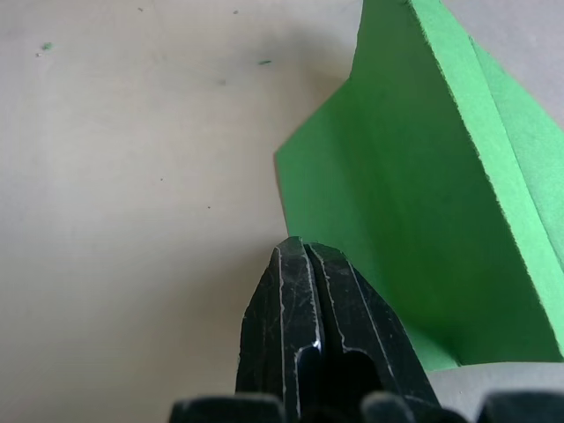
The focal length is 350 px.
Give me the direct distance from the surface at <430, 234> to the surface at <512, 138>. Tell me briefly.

2.9 cm or so.

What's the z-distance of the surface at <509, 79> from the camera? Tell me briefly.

That's 9.3 cm.

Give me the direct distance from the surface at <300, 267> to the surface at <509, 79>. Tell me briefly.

Looks like 7.7 cm.

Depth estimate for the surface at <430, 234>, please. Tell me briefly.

Roughly 8.6 cm.

